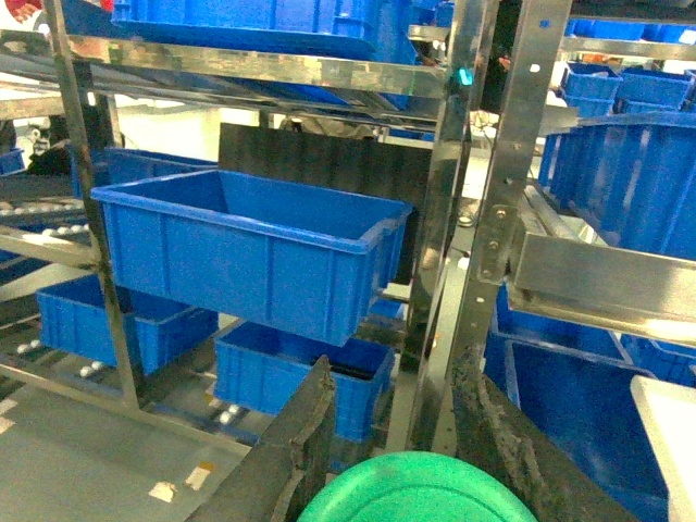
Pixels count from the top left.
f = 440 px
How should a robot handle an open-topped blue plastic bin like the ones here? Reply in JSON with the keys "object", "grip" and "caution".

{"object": "open-topped blue plastic bin", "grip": "hold it firmly by the rim or opposite sides", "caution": "keep it level and clear of the metal frame"}

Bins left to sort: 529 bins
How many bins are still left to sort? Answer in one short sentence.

There are 529 bins left to sort.

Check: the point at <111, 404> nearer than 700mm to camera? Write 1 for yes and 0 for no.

0

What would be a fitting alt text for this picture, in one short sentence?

A gripper's view of an industrial storage area with shiny metal frames and many blue containers.

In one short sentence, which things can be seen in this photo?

Blue plastic bins, metal racks, dark gripper fingers and a rounded green object are in view.

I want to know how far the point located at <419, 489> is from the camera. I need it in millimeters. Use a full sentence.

The distance between the lens and the point located at <419, 489> is 71mm.

